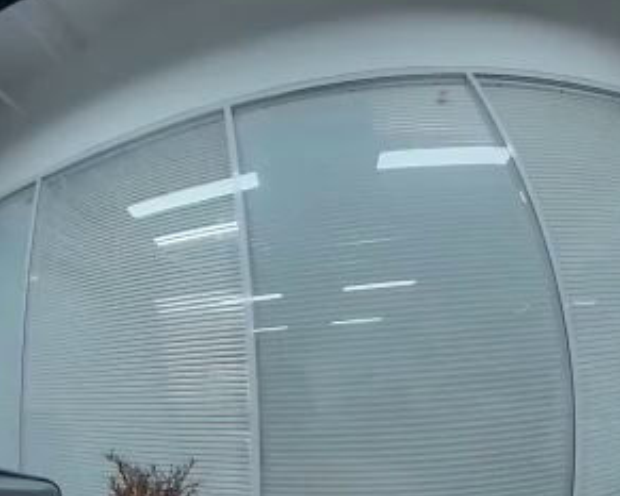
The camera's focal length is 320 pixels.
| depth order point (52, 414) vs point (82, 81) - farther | point (82, 81) |
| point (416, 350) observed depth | 99.4 centimetres |
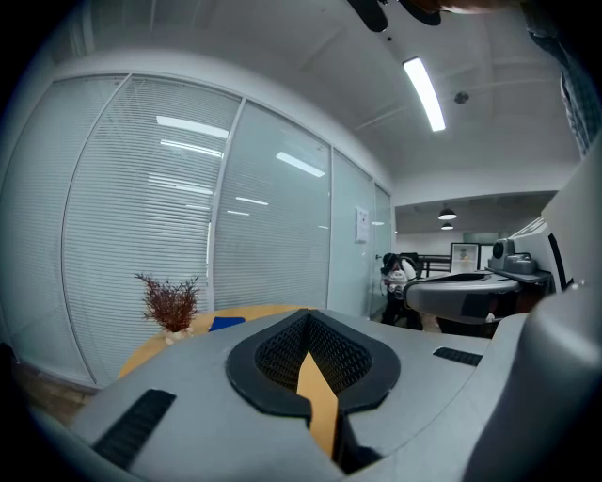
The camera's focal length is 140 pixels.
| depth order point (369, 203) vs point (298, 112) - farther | point (369, 203) |
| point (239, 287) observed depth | 87.4 centimetres |
